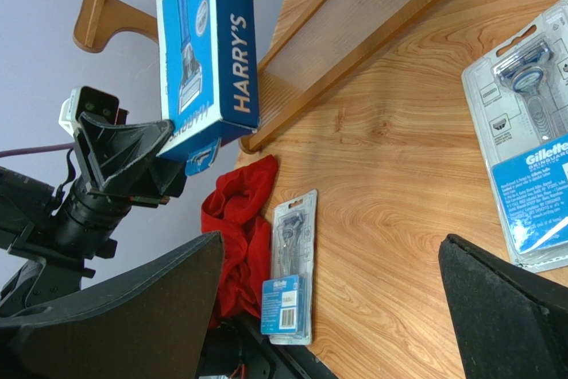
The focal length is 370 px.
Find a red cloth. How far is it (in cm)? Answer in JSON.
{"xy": [234, 203], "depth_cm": 62.1}
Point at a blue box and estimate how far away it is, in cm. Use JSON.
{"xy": [205, 21], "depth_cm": 27.2}
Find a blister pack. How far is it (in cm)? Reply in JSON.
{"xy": [545, 91], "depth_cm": 28.2}
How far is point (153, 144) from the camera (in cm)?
31.9
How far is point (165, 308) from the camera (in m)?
0.101
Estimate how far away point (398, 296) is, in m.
0.354
